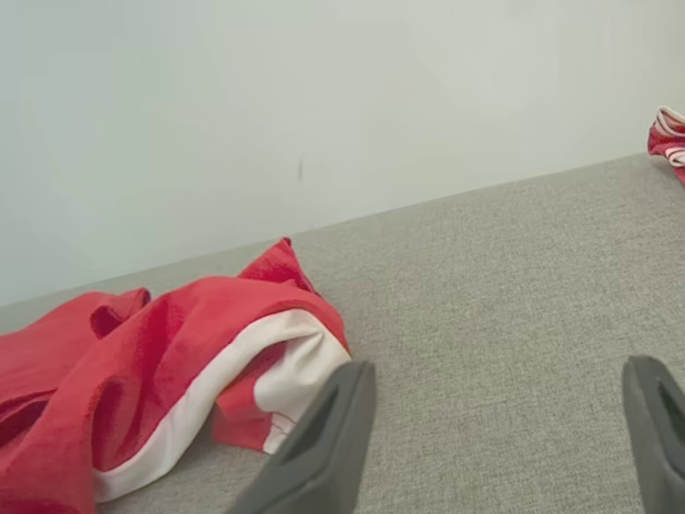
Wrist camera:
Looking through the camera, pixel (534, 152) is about 58.0 cm away.
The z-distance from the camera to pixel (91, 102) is 63.2 cm.
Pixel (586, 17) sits 52.9 cm from the camera.
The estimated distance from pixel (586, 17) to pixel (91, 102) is 43.3 cm.
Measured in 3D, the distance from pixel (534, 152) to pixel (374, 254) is 27.5 cm.
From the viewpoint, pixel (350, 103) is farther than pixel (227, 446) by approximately 33.5 cm.
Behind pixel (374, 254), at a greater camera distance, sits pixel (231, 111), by 23.4 cm.
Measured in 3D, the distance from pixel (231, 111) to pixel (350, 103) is 10.4 cm.
